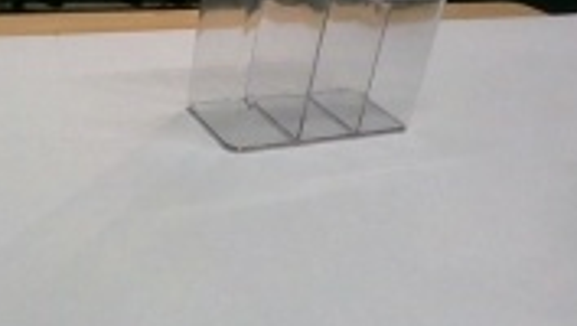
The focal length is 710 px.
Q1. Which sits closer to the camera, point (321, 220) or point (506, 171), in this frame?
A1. Point (321, 220).

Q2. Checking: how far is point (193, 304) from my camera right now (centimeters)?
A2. 27.1 centimeters.

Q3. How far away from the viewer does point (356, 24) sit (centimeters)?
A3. 37.9 centimeters.

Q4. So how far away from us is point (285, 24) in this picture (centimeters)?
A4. 35.6 centimeters.

